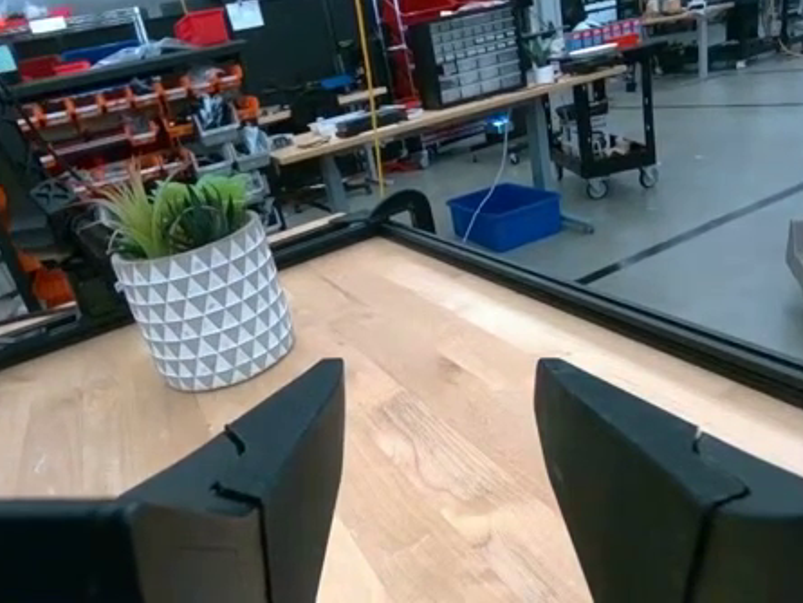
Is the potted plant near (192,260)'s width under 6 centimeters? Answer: no
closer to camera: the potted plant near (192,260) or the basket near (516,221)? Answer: the potted plant
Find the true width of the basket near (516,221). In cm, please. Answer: roughly 51.5 centimeters
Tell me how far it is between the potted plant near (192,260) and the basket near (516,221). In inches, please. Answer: roughly 97.2 inches
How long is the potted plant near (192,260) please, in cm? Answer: roughly 17.6 centimeters
